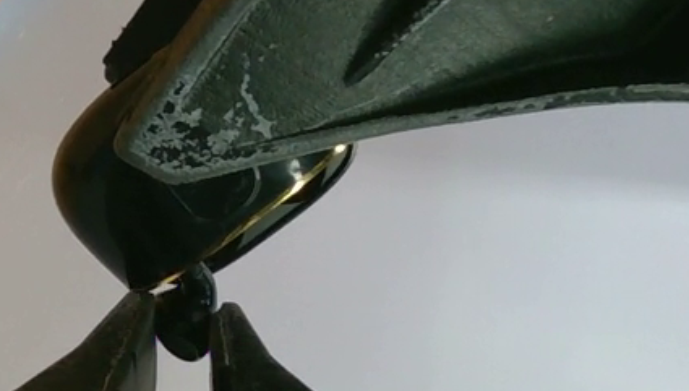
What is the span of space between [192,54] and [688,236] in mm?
677

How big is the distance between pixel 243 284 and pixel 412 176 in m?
0.176

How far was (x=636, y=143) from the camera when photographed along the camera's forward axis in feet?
2.265

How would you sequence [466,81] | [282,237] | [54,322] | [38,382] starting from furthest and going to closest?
1. [282,237]
2. [54,322]
3. [466,81]
4. [38,382]

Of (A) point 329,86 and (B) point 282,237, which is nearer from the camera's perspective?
(A) point 329,86

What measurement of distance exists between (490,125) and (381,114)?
0.564m

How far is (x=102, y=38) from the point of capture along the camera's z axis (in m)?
0.576

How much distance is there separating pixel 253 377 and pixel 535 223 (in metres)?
0.587

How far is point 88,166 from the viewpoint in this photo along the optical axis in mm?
112

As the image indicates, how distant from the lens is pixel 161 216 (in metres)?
0.115

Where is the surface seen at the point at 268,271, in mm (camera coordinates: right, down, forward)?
(-66, 65, 588)

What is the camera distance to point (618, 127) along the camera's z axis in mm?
689

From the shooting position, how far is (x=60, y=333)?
1.760 feet

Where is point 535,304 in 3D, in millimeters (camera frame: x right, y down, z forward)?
(162, 95, 644)

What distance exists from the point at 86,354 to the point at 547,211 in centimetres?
59.7

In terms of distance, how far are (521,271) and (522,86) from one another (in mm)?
554

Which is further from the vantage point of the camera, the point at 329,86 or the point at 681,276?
the point at 681,276

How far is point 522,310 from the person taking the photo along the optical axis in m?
0.640

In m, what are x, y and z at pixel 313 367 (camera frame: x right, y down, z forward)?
(-0.027, 0.145, 0.587)

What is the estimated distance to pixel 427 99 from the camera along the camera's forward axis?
110 millimetres

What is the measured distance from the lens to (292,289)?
591 mm

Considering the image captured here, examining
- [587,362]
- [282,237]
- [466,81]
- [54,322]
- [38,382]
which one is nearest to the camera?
[38,382]

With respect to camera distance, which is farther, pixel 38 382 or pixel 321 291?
pixel 321 291
